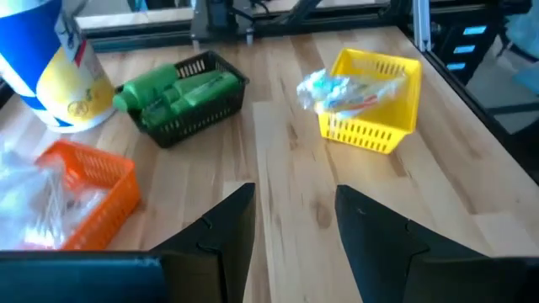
1. Camera frame question: should the TCP go up or down to point at the wrapped toothbrushes @ x=345, y=87?
up
2. Compared with the jaws, is the canister @ x=50, y=84 on the left or the right?
left
3. In the wrist image, what vertical offset does the canister @ x=50, y=84 have from the end effector's pointing axis? Measure in millimetres. Leave out the unit. Count up as positive.
22
4. Looking at the image, how far left or right of the fingertips is the wrapped toothbrushes @ x=345, y=87? Measure in millimetres. Leave out the unit. Count right as positive.
68
5. whats the distance gripper tips -> the yellow bin @ x=364, y=130
Measure in millimetres. Leave out the unit.
238
6. Along the gripper's axis, how far is the wrapped toothbrushes @ x=345, y=87 ahead of the jaws? Measure in millimetres. Leave out the unit.
202
7. After going 500 millimeters forward, am I still short of the canister @ x=50, y=84?
No.
